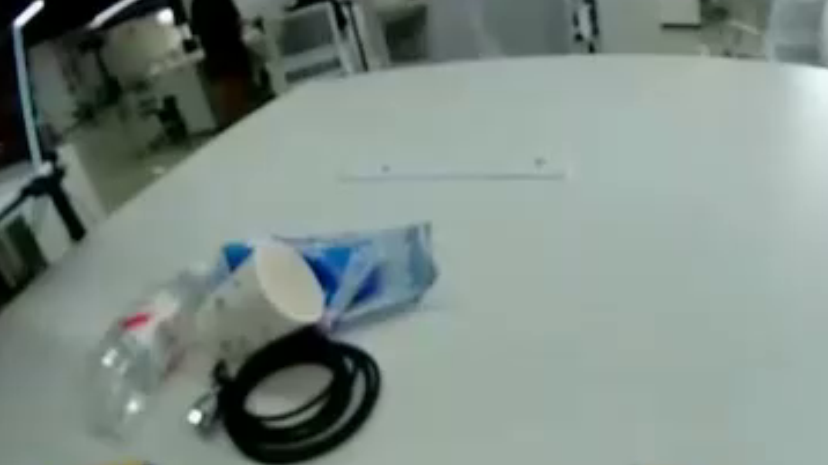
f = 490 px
Operator: Quick check: is the white paper cup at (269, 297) more than 0.03 m wide?
Robot: Yes.
Operator: Camera directions only: what left/right, up/down and forward/back move takes the white paper cup at (269, 297) to the blue plastic packet at (375, 274)? Give it in metres.
Robot: 0.068 m to the right / 0.013 m up / 0.104 m forward.
